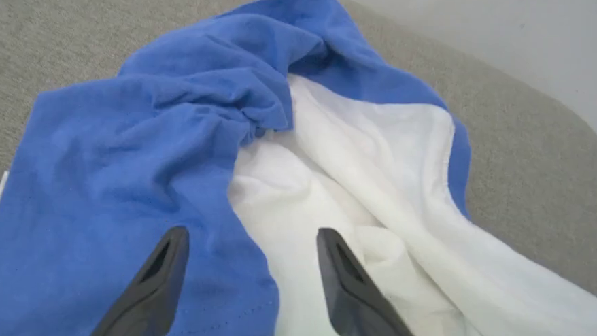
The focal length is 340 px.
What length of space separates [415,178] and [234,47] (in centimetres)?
12.0

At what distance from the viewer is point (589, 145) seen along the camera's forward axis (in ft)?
1.20

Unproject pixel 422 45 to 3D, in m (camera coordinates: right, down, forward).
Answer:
(0.110, -0.110, 0.327)

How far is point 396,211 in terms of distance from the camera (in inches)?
6.89

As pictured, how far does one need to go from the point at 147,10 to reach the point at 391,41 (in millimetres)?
202

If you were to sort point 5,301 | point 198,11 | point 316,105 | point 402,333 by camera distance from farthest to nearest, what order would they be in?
point 198,11, point 316,105, point 5,301, point 402,333

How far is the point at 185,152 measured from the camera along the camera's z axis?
13.7 centimetres

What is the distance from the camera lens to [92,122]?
0.472 feet

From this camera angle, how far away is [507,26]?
414 mm

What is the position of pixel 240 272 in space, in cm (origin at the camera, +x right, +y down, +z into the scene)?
(-2.3, 4.0, 12.5)

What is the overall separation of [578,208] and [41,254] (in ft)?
1.25

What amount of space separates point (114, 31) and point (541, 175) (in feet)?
1.13

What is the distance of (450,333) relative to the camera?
0.17 meters

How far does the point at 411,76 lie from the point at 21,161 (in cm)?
20.4

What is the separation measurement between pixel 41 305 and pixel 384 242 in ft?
0.48

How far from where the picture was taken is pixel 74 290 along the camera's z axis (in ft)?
0.35

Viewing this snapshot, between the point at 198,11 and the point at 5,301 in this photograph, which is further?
the point at 198,11

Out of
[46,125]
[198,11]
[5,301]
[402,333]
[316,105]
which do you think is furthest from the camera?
[198,11]

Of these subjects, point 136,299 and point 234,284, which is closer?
point 136,299

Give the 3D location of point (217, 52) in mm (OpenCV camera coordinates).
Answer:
(-43, -60, 175)

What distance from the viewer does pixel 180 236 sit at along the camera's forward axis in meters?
0.09

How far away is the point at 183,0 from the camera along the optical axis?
0.25 meters
